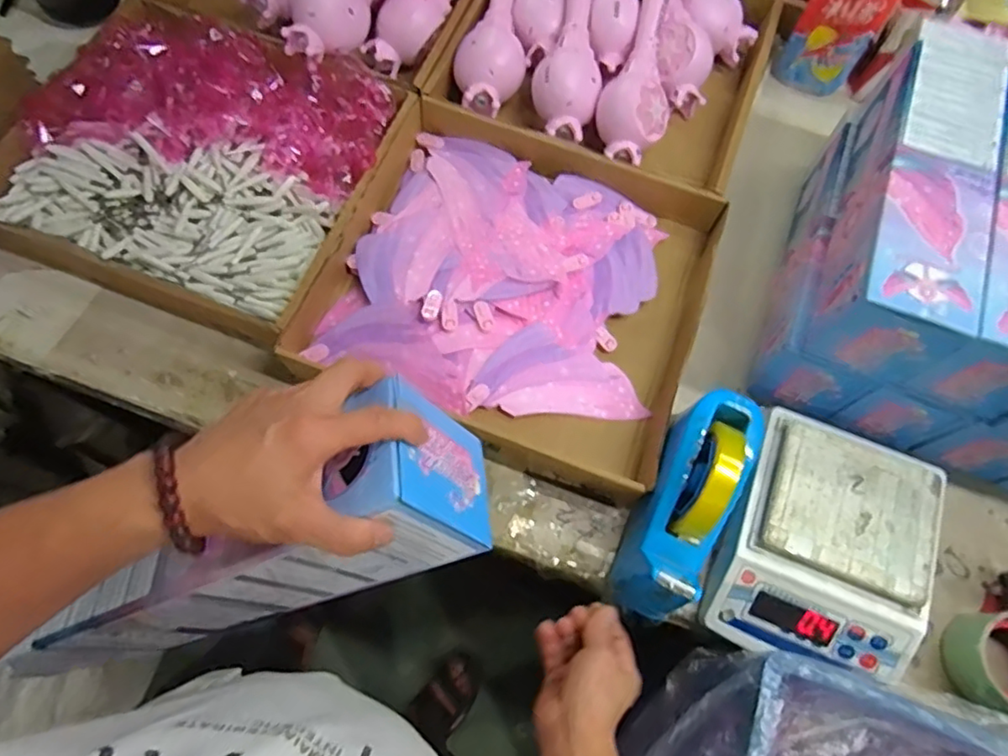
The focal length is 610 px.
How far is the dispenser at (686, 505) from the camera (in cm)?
55.9
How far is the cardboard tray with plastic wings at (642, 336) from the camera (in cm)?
68.1
